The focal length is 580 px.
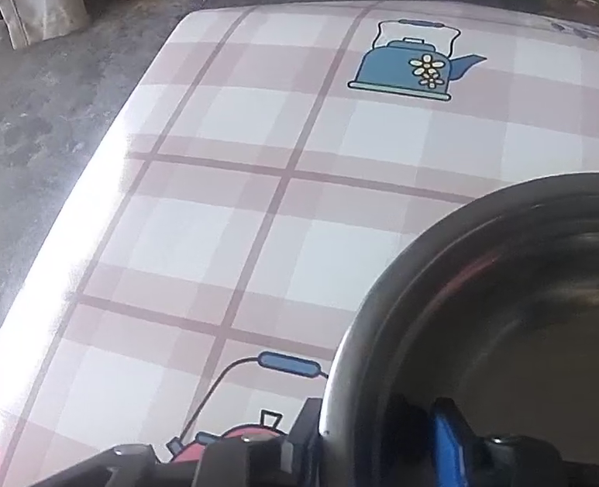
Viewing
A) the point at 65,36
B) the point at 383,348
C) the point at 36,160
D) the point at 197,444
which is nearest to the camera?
the point at 383,348

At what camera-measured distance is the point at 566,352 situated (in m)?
0.158

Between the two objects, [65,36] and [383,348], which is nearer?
[383,348]

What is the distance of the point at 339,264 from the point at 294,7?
0.201 metres

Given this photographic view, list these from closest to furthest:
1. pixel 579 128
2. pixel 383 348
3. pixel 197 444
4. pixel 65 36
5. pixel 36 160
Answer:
1. pixel 383 348
2. pixel 197 444
3. pixel 579 128
4. pixel 36 160
5. pixel 65 36

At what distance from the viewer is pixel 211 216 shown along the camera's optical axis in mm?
252

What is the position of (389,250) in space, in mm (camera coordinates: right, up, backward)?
(36, -3, -228)

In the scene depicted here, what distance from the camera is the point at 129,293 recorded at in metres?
0.236

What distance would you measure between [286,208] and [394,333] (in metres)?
0.114

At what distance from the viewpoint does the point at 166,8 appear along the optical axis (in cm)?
126.3

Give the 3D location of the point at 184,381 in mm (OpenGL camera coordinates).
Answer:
(-44, -51, -209)

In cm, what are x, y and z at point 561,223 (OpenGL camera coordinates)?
(7.7, 0.6, -15.8)

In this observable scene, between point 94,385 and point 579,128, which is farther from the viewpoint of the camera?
point 579,128

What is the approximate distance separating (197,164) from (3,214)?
0.864 metres

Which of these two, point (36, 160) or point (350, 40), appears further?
point (36, 160)

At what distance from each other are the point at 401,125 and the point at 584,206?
126mm

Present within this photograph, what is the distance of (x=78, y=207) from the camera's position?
0.271 meters

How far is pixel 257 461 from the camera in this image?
10.3 centimetres

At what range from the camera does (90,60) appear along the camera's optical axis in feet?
3.908

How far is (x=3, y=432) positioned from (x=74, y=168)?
0.872 metres

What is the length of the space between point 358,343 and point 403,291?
0.020 meters

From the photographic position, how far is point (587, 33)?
1.017 ft

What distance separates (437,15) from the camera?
0.326 meters
